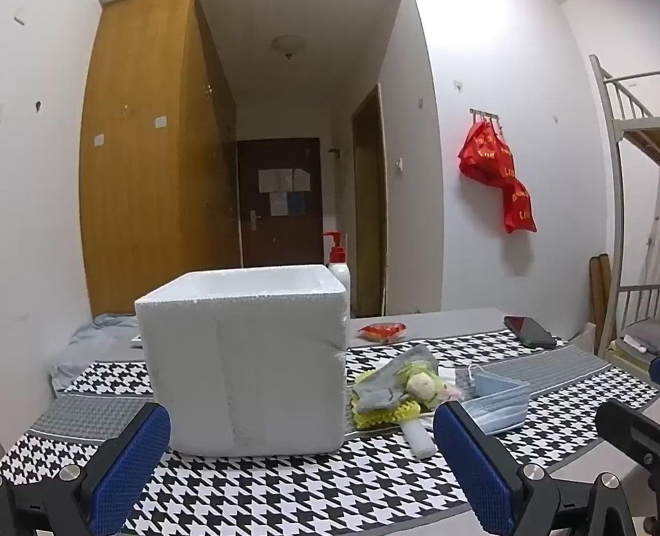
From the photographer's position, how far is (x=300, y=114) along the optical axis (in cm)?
381.0

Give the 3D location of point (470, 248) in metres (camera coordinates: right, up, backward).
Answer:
(0.723, 0.118, -1.537)

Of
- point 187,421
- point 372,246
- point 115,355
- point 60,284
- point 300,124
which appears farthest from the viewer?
point 300,124

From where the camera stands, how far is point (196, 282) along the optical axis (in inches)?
15.30

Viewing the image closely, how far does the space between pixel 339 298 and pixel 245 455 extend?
0.176 metres

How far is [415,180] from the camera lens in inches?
69.94

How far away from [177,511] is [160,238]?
142.3 cm

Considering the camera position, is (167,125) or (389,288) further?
(389,288)

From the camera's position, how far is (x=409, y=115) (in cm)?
174.2

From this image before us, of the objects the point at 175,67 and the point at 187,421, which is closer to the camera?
the point at 187,421

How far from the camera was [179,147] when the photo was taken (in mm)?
1350

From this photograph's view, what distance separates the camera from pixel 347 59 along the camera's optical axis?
258.4 cm

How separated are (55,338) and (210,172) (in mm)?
1543

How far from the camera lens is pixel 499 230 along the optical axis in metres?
1.555

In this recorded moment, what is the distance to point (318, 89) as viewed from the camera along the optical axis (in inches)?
134.33

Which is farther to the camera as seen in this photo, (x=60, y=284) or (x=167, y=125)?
(x=167, y=125)

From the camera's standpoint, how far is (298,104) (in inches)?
148.90

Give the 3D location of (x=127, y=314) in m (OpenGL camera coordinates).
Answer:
(-1.031, -0.209, -1.377)

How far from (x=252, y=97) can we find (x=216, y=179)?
1.803 meters

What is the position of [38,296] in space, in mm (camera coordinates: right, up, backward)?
(-1194, -67, -900)

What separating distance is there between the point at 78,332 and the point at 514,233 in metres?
2.346

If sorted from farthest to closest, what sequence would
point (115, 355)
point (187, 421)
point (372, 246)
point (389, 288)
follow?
point (372, 246) > point (389, 288) > point (115, 355) > point (187, 421)

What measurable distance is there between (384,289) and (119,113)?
2095mm
